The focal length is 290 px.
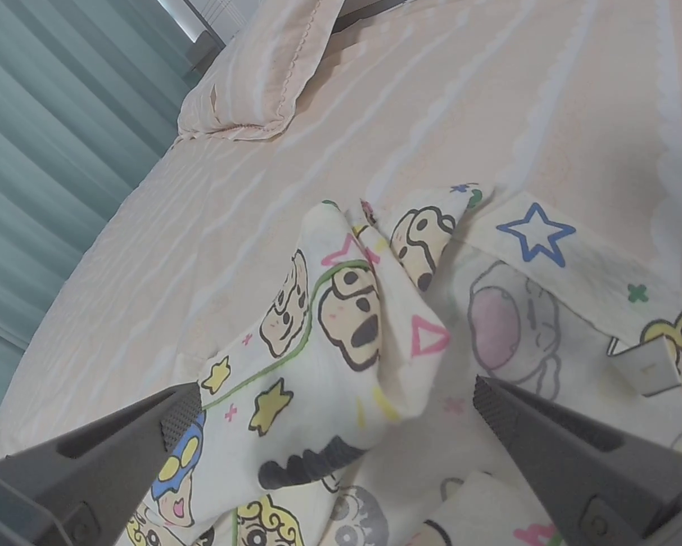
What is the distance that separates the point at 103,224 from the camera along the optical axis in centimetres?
113.8

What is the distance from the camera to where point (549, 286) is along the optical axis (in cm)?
9.5

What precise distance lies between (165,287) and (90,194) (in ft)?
4.29

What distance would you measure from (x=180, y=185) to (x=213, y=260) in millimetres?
316

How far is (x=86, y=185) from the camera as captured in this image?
3.346 ft

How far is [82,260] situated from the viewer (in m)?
0.85

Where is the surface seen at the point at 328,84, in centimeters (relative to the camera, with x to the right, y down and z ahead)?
(-1.6, -25.4, 34.5)

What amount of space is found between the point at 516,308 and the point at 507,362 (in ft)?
0.07

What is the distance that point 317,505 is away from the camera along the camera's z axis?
0.326 feet

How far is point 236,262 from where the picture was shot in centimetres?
21.7

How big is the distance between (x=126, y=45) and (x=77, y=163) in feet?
1.98

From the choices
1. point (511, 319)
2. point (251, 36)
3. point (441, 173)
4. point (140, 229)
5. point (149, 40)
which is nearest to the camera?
point (511, 319)

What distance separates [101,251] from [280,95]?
67.8 cm

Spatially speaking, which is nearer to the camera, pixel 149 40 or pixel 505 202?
pixel 505 202

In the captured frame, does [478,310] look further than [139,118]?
No

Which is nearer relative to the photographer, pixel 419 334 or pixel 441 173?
pixel 419 334

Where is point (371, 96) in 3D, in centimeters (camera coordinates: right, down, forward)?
(3.1, -17.3, 25.6)

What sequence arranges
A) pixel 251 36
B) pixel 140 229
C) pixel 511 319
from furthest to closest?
pixel 140 229 > pixel 251 36 > pixel 511 319

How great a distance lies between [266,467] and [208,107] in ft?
1.92

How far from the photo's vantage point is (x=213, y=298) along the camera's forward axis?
0.21m

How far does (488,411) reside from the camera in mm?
83

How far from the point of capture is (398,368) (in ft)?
0.25

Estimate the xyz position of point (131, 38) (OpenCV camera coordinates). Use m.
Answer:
(-0.979, -1.069, 0.891)
